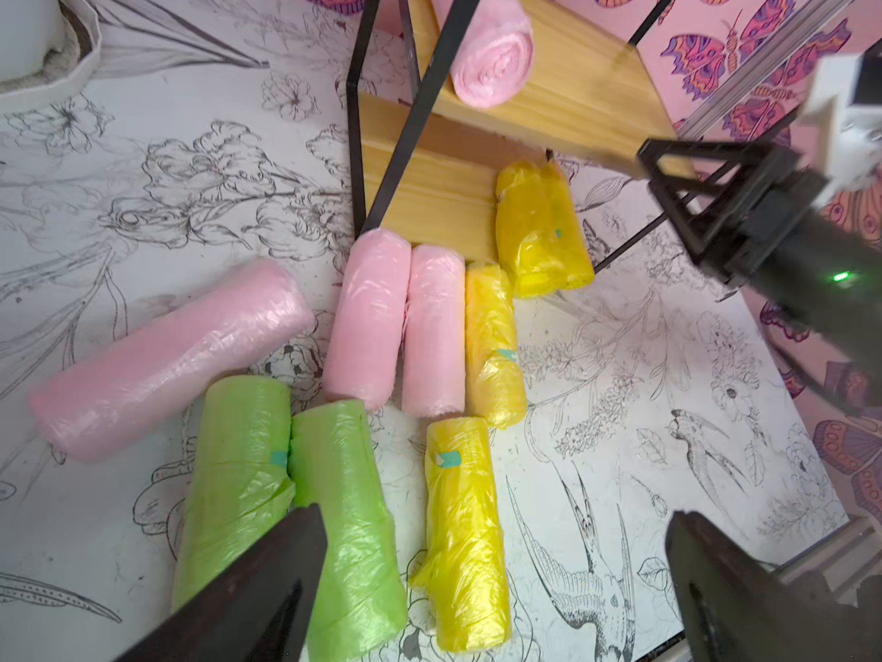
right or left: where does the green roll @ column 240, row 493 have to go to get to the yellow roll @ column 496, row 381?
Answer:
right
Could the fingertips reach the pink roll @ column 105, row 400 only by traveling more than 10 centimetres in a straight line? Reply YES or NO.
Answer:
YES
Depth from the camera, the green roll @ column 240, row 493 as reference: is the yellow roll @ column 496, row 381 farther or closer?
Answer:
farther
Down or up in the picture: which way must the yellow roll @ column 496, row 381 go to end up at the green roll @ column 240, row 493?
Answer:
down
